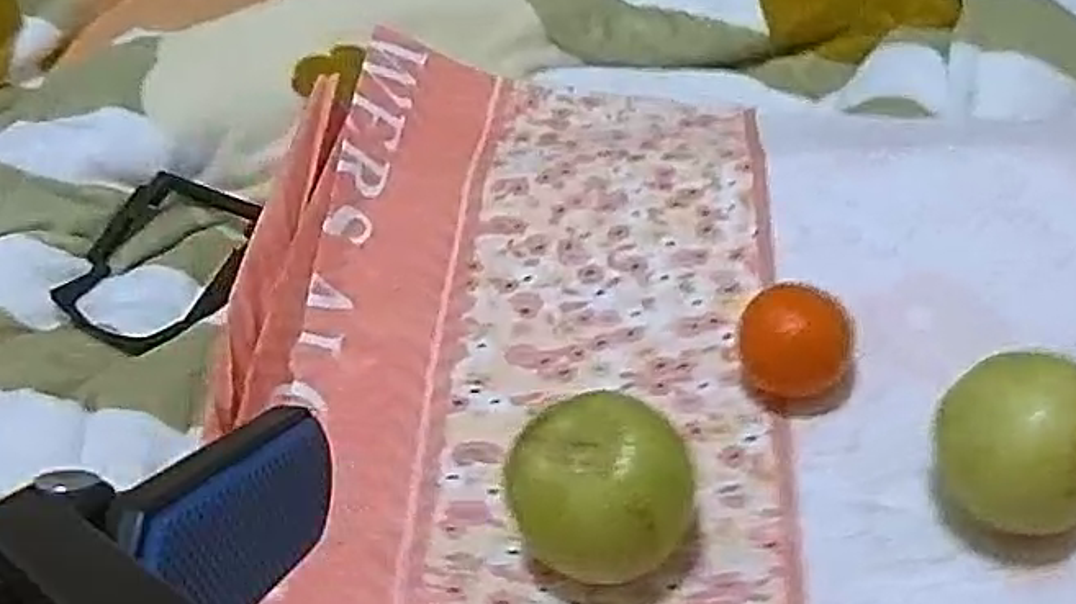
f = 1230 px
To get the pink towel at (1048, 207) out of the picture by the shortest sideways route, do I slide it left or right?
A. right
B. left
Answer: A.
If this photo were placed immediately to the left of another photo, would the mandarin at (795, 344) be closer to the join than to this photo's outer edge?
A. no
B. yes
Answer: B.
